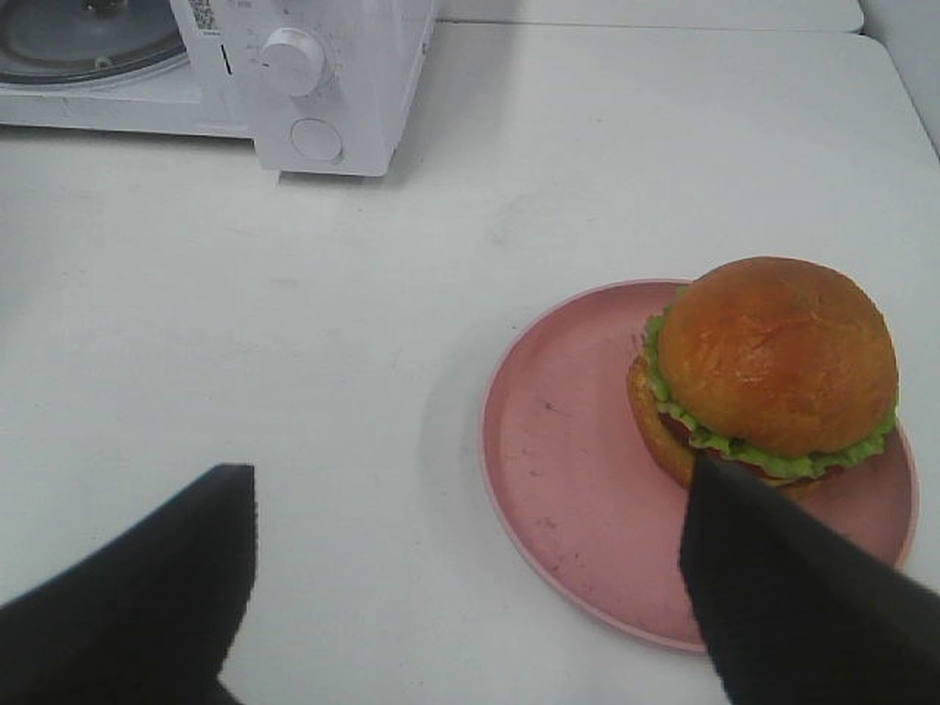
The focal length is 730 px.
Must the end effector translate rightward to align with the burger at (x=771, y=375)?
Yes
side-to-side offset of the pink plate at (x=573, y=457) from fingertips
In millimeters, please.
60 mm to the right, more or less.
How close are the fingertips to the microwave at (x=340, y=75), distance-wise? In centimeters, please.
It's 40.2 cm.
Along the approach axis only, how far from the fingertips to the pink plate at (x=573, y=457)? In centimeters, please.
Estimated 23.6 cm.
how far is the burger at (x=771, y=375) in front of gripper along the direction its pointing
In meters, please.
Looks like 0.184 m.
